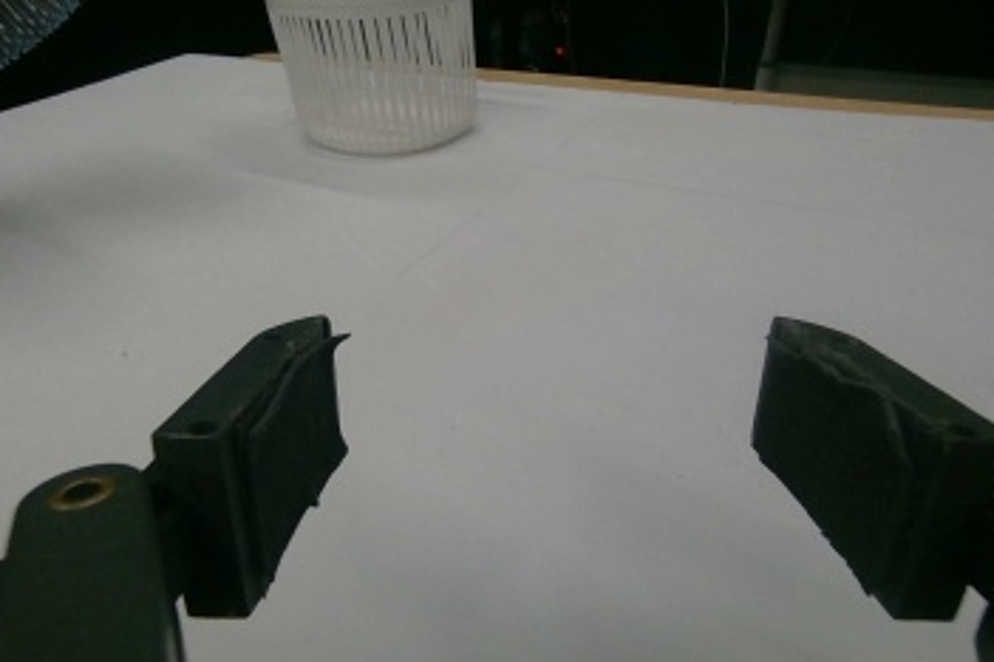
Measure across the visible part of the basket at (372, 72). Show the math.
Real size ≈ 11.7 cm
Edges: (287, 77), (474, 77)
Size in pixels = 474 - 287 = 187 px
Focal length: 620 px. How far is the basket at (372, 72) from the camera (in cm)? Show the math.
Depth = focal length × real size / size in pixels = 620 × 11.7 / 187 = 38.8 cm
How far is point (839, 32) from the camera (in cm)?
147.2
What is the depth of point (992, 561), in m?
0.066
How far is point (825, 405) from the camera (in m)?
0.083
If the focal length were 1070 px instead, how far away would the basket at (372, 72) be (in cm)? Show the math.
Depth = focal length × real size / size in pixels = 1070 × 11.7 / 187 = 66.9 cm
